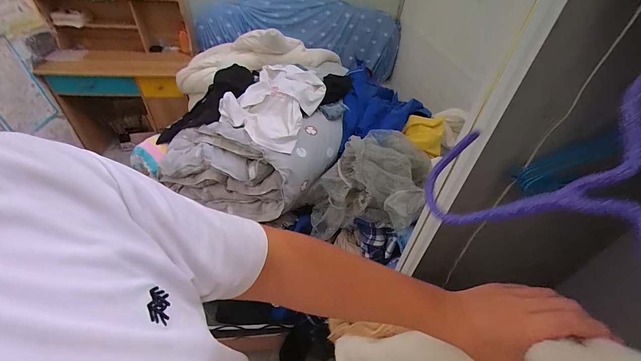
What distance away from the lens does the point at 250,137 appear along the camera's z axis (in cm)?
85.8

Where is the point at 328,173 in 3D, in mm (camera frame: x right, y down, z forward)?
(26, -22, 884)

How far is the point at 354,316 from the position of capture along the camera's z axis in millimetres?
380

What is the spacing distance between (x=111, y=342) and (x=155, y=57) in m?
2.108

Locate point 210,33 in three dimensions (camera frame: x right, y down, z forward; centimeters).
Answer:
(-70.3, -93.9, 183.9)

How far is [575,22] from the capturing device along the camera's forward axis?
13.12 inches

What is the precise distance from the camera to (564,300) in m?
0.316

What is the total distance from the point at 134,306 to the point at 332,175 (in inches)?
27.65

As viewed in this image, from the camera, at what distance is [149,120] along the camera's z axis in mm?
2010

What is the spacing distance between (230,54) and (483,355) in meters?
1.414

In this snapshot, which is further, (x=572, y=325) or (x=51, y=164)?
(x=572, y=325)

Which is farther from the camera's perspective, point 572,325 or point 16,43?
point 16,43

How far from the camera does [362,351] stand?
57.2cm

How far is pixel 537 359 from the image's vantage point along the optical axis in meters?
0.294

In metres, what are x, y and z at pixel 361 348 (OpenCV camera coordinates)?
(0.081, 0.336, 0.575)

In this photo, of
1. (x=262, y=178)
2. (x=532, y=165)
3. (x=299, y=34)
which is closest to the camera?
(x=532, y=165)

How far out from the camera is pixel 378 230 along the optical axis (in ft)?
2.810

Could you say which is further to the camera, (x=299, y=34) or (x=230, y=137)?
(x=299, y=34)

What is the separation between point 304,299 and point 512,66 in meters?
0.417

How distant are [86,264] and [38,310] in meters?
0.036

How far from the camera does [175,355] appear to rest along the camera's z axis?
199 mm

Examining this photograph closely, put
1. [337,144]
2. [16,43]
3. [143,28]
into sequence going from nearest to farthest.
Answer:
[337,144] → [16,43] → [143,28]

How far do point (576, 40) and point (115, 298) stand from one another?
1.754 feet
